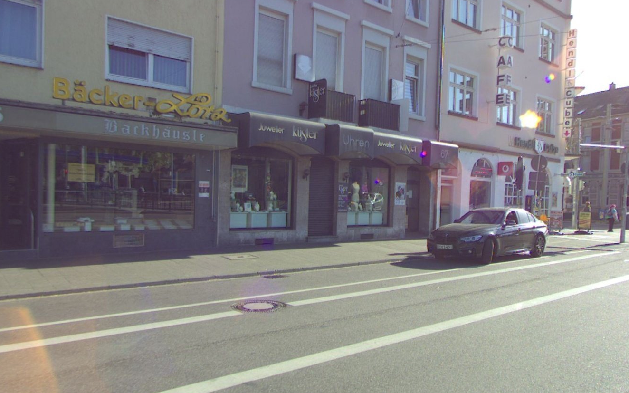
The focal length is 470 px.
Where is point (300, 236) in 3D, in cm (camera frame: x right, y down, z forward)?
(-44, 125, 1523)

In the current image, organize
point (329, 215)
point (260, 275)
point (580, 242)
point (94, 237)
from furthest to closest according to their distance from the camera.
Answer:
point (580, 242), point (329, 215), point (94, 237), point (260, 275)

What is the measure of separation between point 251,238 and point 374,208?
577 centimetres

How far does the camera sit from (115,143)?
11.6 metres

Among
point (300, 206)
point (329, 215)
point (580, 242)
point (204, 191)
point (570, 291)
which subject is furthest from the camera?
point (580, 242)

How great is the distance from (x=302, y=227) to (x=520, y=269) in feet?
22.6

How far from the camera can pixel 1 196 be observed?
13.5m

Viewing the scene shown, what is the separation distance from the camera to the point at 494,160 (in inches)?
877

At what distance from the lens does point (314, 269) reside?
1080 centimetres

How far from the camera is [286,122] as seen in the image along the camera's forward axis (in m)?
13.3

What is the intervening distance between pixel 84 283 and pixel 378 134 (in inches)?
403

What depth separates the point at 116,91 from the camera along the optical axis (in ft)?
38.2

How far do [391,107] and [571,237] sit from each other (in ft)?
31.1

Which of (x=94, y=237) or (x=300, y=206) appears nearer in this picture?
(x=94, y=237)

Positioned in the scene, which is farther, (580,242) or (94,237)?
(580,242)

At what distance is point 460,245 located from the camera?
12.2m

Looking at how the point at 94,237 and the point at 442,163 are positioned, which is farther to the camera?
the point at 442,163

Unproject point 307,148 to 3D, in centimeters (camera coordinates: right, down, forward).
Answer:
(-21, -144, 1496)

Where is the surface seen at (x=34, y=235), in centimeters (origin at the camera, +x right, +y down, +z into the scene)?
(-626, 84, 1069)

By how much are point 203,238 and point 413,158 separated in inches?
322

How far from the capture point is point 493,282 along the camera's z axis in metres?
9.03

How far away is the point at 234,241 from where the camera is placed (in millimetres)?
13775

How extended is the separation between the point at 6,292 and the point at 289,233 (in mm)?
8627
